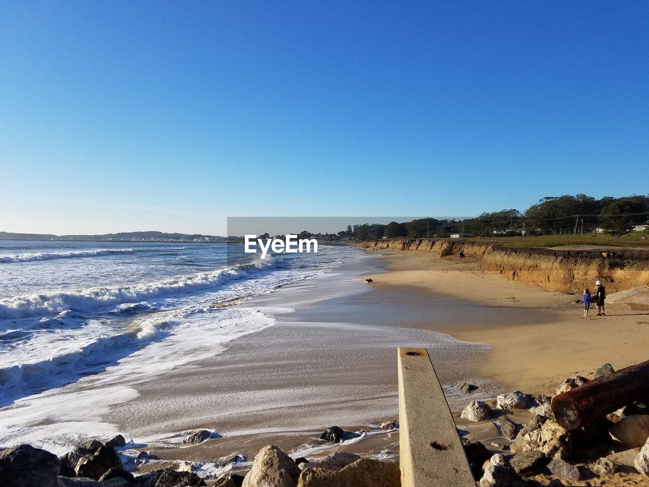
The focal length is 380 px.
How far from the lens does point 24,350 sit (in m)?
8.33

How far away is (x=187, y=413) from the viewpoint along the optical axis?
5.33 m

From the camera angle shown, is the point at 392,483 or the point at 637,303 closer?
the point at 392,483

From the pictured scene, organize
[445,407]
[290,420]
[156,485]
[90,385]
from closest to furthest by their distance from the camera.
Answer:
[445,407] → [156,485] → [290,420] → [90,385]

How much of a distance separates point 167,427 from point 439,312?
966cm

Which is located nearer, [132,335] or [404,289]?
[132,335]

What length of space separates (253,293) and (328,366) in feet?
40.9

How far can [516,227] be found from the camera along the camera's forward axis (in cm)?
7969

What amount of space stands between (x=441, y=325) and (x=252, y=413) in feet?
22.5

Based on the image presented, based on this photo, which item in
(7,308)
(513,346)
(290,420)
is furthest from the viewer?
(7,308)

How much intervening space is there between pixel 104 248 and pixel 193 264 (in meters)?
48.1

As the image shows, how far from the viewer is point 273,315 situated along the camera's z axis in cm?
1277

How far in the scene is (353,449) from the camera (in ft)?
13.3

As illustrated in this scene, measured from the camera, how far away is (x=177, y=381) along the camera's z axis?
6.65 metres

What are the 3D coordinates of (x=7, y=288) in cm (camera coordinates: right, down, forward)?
(-1479, 210, 1777)

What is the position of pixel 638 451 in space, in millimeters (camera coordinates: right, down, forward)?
(2489, 1649, 3014)

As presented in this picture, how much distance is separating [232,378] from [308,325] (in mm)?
4461

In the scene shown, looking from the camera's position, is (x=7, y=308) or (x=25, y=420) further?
(x=7, y=308)

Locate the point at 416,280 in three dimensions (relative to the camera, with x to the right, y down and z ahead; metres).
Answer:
(5.46, 2.21, 22.58)

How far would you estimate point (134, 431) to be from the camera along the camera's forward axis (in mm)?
4867

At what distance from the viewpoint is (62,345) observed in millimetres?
8734

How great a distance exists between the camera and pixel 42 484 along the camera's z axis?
239 centimetres

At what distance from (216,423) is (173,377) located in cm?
229
